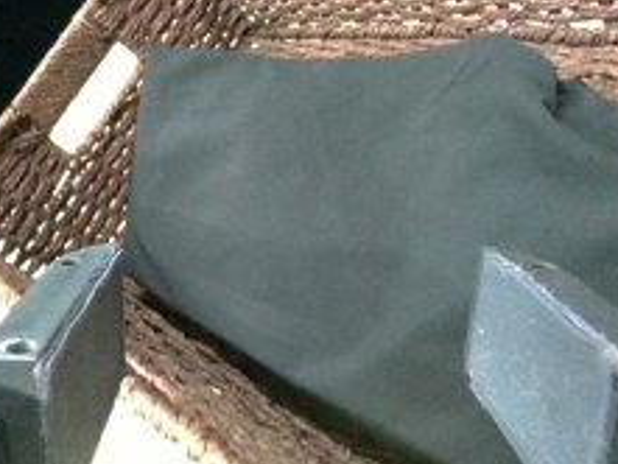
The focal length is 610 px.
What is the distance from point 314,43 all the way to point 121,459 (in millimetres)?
298

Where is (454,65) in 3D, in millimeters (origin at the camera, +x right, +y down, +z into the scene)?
(62, -72, 274)

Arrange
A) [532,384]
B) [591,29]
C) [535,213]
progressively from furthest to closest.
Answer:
[591,29], [535,213], [532,384]

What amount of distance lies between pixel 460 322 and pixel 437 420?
0.114 feet

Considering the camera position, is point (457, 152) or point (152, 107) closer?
point (457, 152)

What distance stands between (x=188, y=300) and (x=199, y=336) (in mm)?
31

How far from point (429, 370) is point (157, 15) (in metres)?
0.305

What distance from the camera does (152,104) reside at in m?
0.329

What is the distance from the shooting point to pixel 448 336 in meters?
0.219

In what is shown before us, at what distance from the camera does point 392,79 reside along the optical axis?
29.0cm

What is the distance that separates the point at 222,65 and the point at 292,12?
13.1 cm

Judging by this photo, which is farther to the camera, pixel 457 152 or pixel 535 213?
pixel 457 152

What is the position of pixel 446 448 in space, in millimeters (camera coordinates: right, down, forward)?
(46, 74, 213)

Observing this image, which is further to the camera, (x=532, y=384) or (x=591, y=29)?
(x=591, y=29)

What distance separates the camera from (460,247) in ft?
0.761

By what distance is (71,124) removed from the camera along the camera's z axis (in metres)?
0.387

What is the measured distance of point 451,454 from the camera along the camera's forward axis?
212mm

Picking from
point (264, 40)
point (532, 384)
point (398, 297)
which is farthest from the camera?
point (264, 40)

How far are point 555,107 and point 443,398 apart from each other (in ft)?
0.357

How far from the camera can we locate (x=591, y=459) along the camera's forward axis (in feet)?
0.240

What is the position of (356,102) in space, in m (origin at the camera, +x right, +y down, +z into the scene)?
(0.021, -0.061, 0.290)

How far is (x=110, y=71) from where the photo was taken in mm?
397

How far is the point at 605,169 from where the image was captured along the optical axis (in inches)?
7.77
